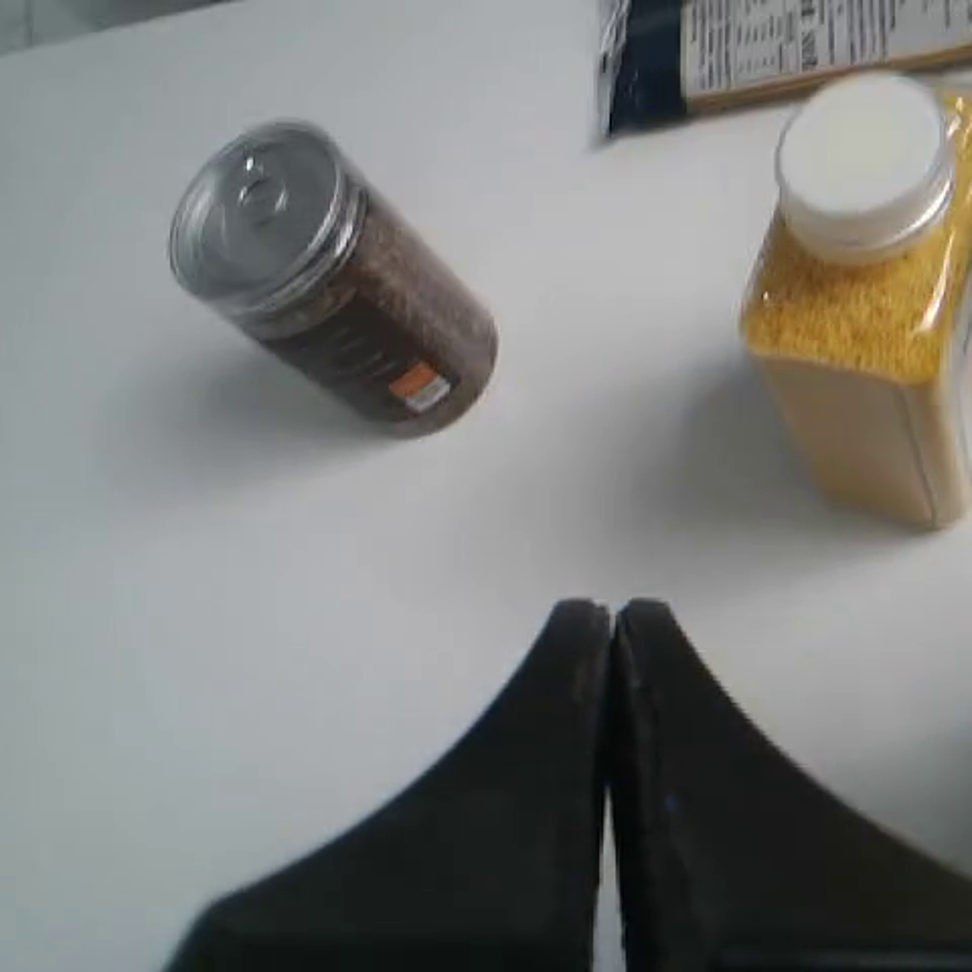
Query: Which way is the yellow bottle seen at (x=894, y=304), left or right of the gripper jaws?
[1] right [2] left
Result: [1]
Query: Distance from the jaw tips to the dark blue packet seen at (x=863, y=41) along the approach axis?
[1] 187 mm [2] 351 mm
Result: [2]
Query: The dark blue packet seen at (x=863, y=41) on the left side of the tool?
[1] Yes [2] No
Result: [2]
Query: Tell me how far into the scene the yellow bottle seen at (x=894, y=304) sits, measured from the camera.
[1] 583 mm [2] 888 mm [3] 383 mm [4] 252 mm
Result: [4]
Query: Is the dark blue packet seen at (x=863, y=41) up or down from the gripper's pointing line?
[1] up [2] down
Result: [1]
